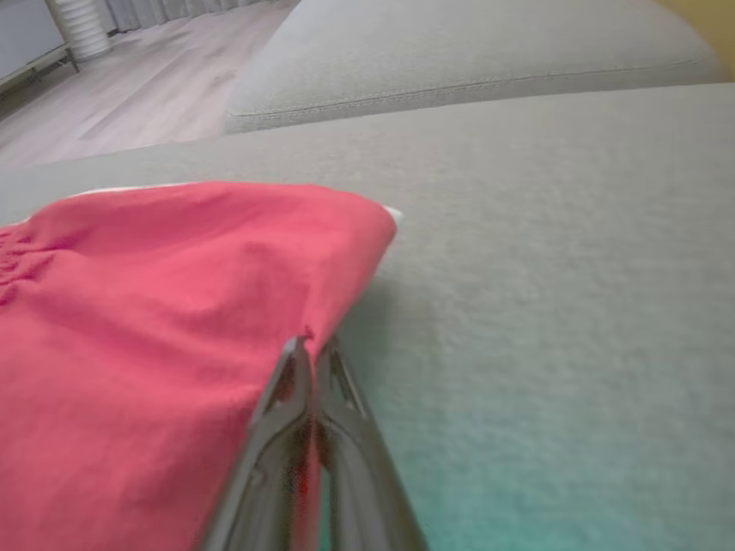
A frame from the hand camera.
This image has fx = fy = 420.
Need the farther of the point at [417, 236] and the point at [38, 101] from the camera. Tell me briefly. The point at [38, 101] lies farther out.
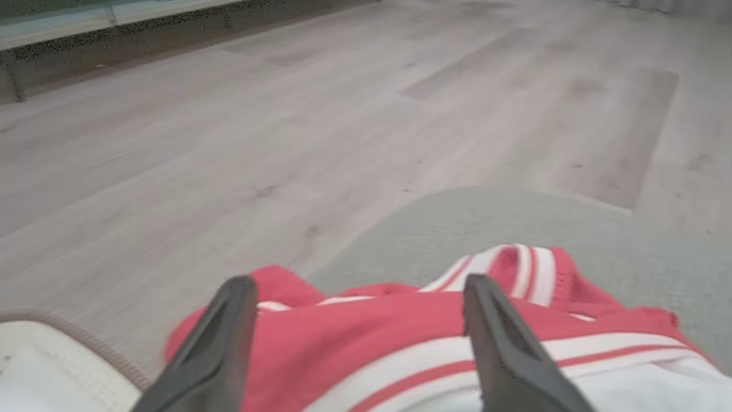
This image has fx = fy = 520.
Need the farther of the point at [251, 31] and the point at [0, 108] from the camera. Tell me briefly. The point at [251, 31] lies farther out.
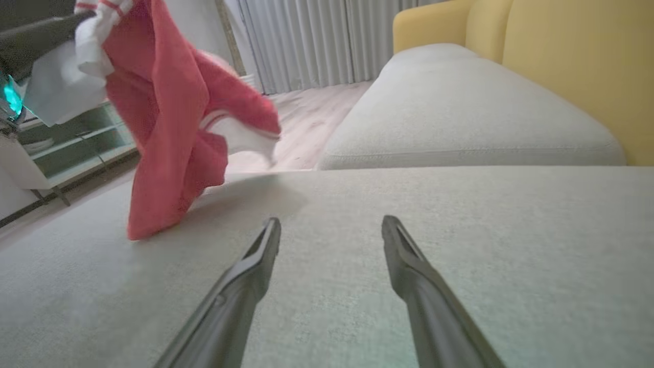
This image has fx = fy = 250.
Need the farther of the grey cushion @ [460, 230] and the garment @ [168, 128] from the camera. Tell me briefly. The garment lies farther out.
